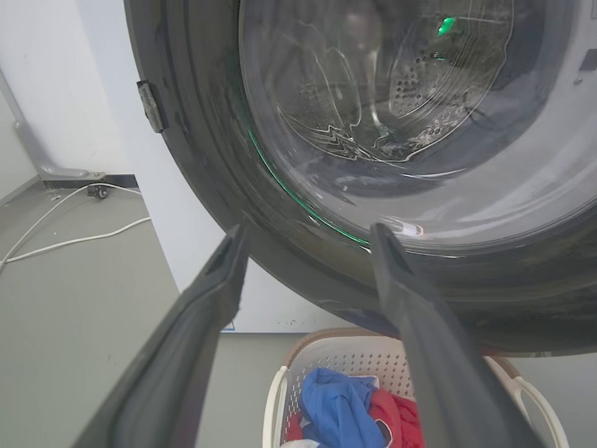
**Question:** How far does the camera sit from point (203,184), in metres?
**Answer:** 0.339m

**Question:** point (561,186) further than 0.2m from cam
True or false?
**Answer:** true

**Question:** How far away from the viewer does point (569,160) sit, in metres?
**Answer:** 0.337m

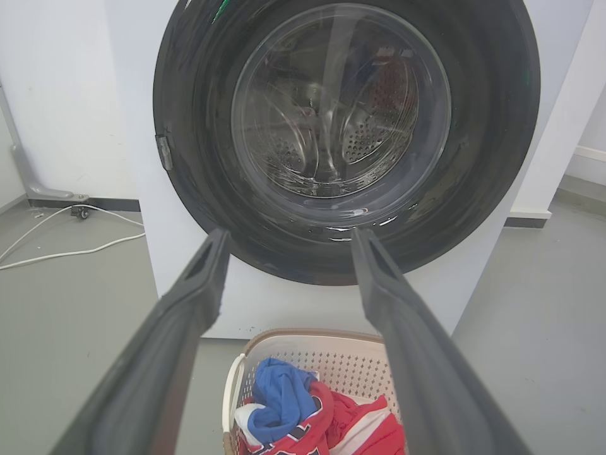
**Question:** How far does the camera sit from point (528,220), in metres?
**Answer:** 1.221m

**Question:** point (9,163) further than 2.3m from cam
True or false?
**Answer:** false

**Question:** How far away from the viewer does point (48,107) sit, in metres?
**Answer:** 0.951m

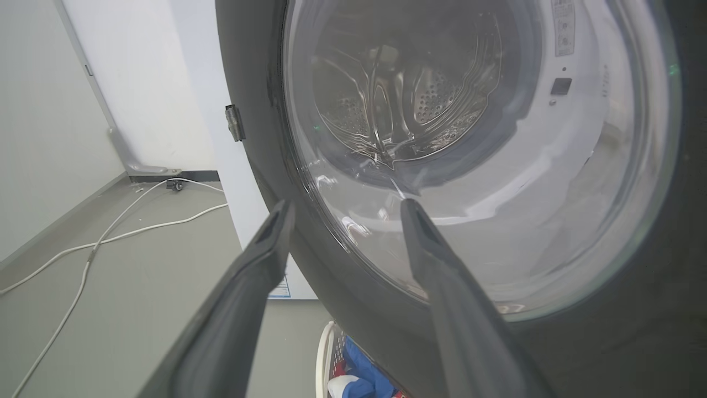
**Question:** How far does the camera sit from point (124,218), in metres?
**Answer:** 0.950m

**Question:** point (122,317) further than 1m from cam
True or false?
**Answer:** false

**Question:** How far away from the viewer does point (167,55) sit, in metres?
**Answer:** 0.867m

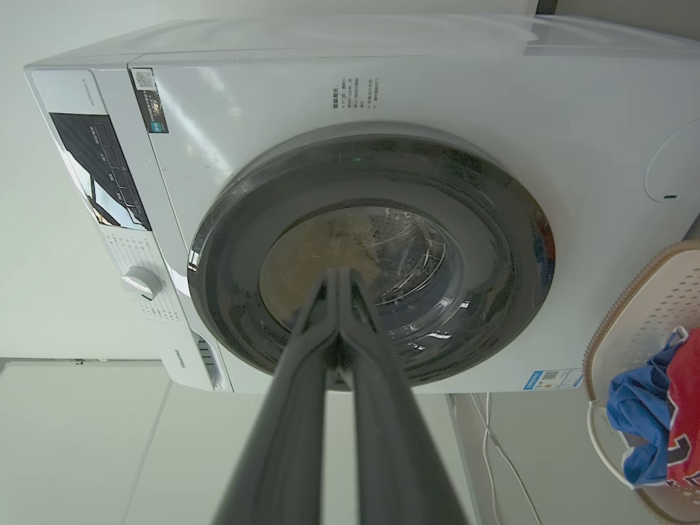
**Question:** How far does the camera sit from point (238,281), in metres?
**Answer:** 0.483m

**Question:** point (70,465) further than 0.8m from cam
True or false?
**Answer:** true

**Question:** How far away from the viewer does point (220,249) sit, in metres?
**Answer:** 0.432m

